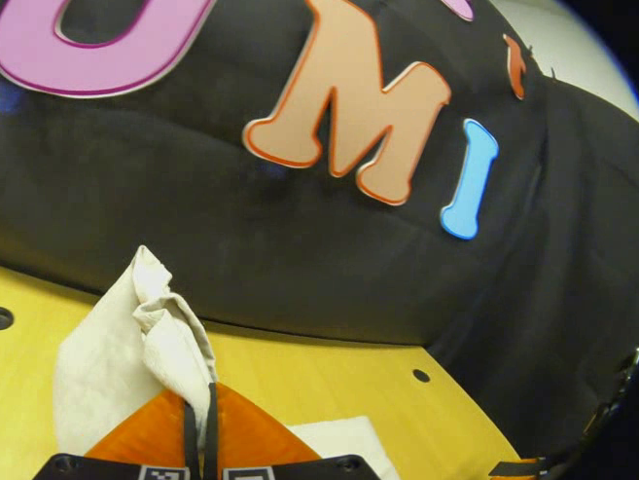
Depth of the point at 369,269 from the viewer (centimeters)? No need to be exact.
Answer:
57 centimeters or so.
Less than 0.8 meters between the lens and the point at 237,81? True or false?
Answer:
True.
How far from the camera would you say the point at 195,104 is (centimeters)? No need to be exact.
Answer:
Close to 31 centimeters.
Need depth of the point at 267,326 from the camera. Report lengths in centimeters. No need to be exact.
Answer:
About 54 centimeters.
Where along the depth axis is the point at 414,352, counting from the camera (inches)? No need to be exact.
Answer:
About 30 inches from the camera.
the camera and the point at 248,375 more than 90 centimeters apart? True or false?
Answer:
False.
